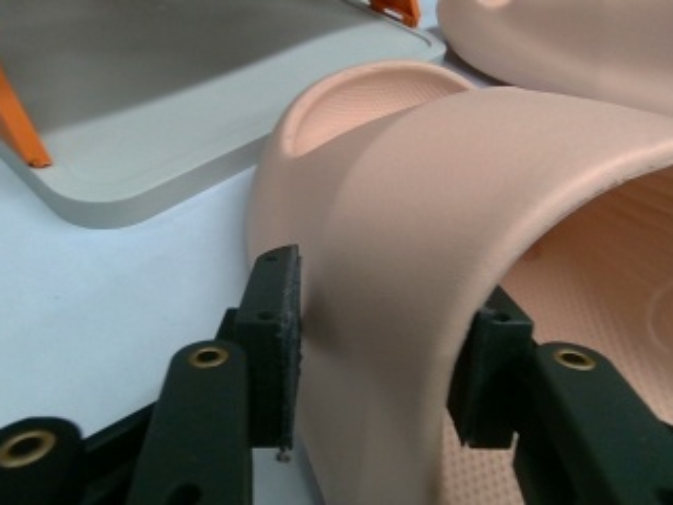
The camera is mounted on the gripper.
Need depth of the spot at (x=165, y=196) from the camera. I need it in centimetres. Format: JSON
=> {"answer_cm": 16}
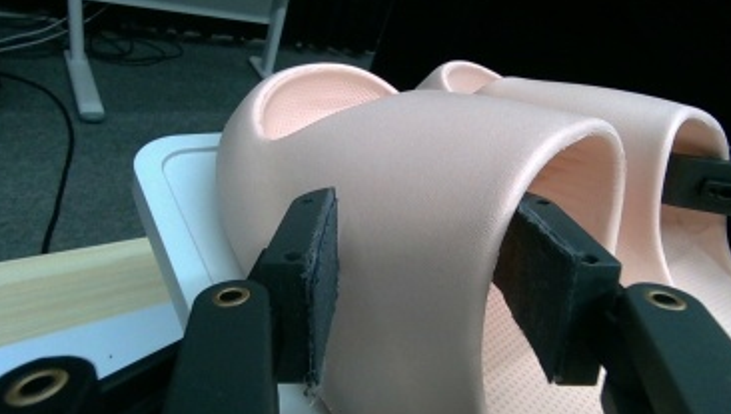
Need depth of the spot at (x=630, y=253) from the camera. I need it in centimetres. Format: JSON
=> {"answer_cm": 16}
